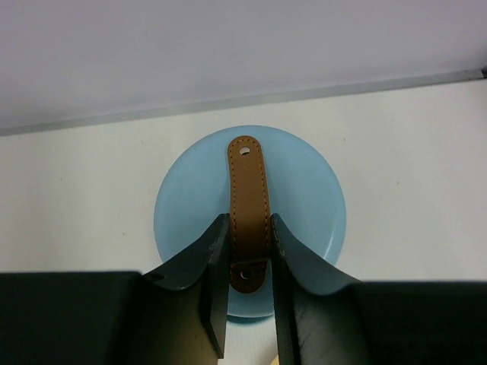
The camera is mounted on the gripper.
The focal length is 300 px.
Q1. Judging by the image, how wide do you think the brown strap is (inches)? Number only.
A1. 0.7

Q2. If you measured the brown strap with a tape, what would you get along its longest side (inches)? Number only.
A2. 3.3

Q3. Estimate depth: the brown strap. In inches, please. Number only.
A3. 5.7

